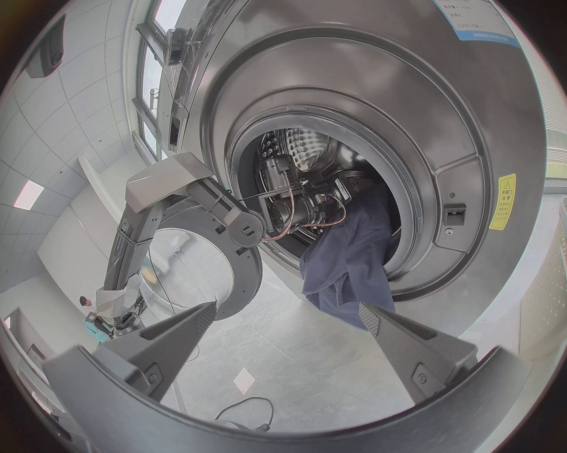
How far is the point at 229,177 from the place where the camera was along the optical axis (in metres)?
0.285

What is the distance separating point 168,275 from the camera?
36.7 cm

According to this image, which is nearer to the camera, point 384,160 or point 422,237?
point 384,160

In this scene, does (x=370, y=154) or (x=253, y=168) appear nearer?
(x=370, y=154)

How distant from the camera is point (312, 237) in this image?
15.87 inches

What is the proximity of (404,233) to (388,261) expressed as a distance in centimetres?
6.3

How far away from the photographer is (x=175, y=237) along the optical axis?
1.103 ft

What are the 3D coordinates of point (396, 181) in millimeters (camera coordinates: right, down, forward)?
(101, -39, 115)

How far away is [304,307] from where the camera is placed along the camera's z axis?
24.69 inches

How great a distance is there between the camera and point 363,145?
0.112 m

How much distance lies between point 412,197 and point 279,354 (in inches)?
26.43

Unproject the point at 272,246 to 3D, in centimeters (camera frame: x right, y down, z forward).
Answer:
(-3.1, 5.4, 40.2)

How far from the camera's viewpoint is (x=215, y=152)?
249 mm

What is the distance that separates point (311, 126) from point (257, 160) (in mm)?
167

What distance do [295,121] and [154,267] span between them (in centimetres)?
49.5

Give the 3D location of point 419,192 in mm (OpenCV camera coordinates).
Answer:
(121, -30, 107)

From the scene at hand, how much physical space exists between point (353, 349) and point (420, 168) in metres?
0.546

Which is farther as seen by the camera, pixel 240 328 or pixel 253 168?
pixel 240 328

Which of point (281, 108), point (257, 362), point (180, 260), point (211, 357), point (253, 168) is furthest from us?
point (211, 357)

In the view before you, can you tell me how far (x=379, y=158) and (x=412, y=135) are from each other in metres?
0.033

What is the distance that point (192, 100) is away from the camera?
6.56 inches

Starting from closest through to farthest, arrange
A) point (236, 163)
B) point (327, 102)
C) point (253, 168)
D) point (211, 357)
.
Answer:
point (327, 102), point (236, 163), point (253, 168), point (211, 357)

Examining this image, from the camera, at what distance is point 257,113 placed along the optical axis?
0.496 ft
